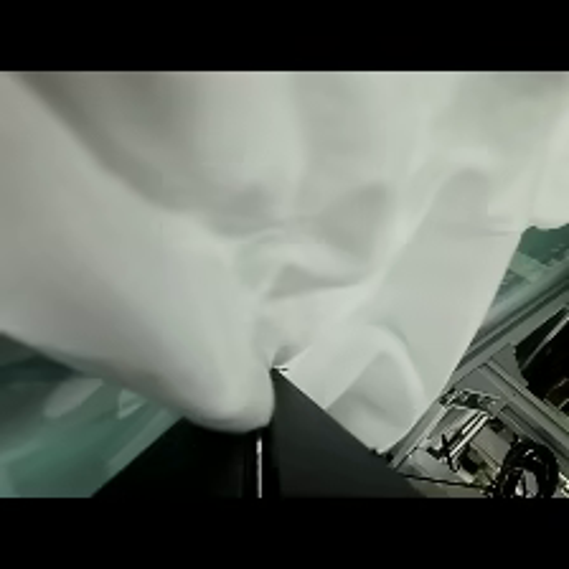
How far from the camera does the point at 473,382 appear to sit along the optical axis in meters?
0.405

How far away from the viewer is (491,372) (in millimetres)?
404
